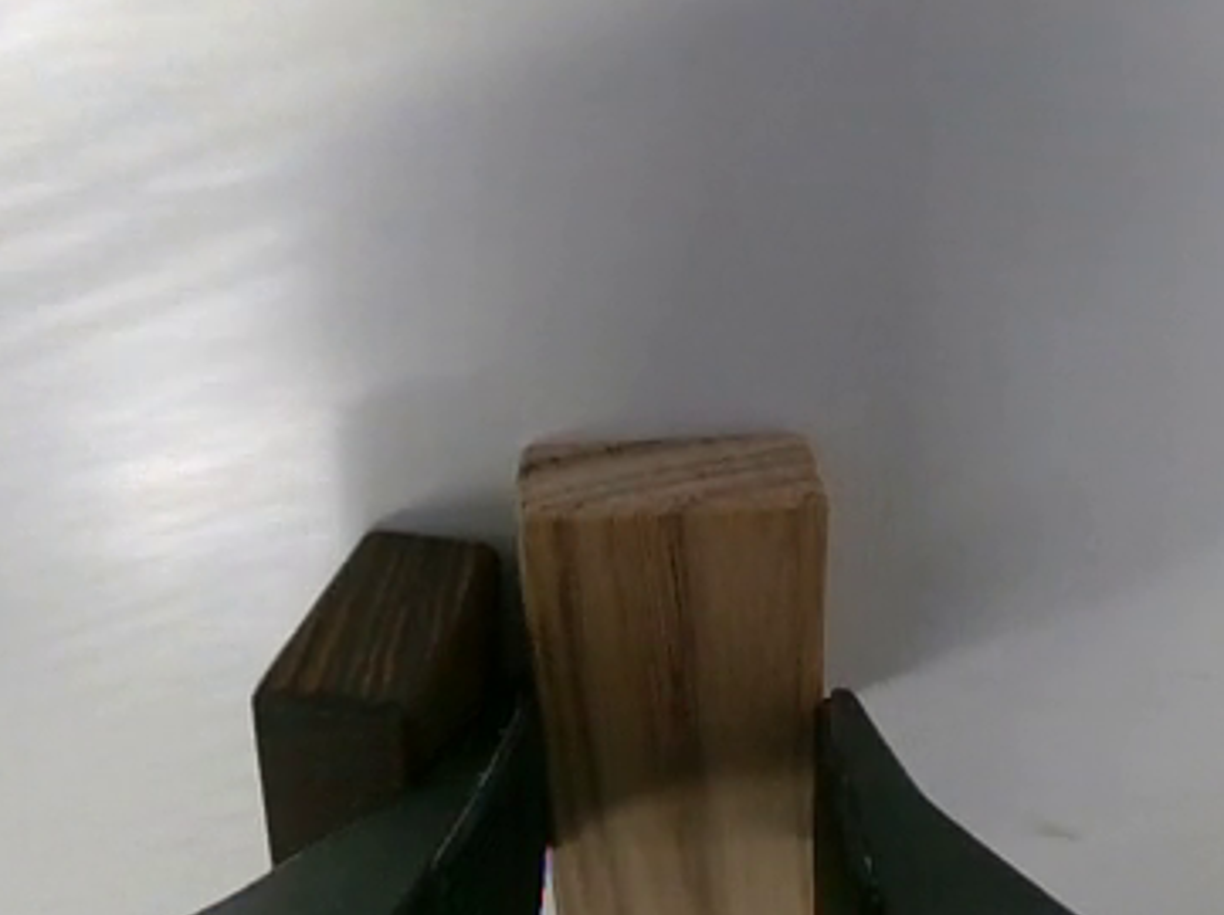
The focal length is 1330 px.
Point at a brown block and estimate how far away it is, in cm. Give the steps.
Position in the image: (669, 550)
Edge pixels: (541, 701), (822, 688)
Span in the image = sqrt((822 - 541)**2 + (701 - 688)**2) = 281 px
Actual span ~ 2.8 cm
Distance from the camera = focal length * actual span / span in the image = 1330 * 2.8 / 281 = 13.3 cm
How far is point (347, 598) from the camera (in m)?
0.125
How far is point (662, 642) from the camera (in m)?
0.128
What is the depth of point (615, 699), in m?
0.131
